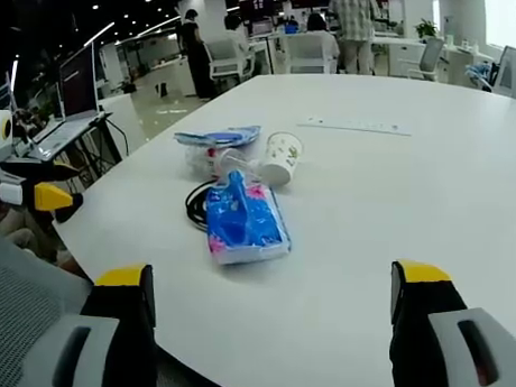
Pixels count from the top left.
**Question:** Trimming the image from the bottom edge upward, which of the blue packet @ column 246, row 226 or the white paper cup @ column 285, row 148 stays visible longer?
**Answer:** the white paper cup

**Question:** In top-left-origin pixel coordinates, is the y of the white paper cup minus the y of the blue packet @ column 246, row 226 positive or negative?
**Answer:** negative

